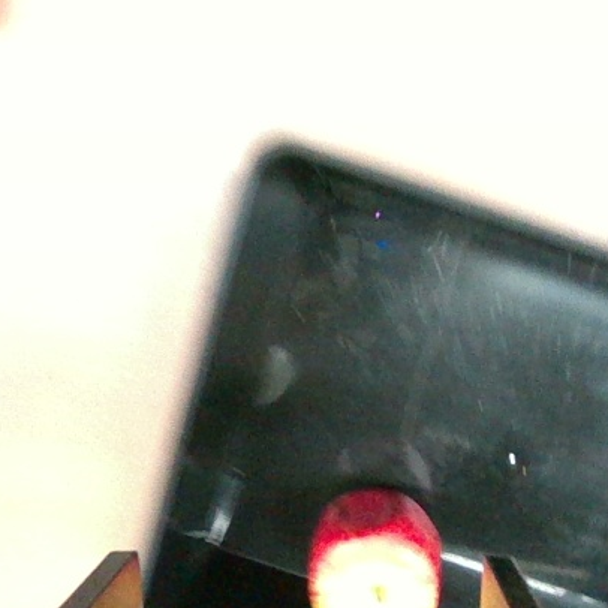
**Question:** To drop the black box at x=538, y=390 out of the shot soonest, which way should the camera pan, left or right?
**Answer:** left

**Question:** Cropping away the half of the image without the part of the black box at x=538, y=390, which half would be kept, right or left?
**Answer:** right

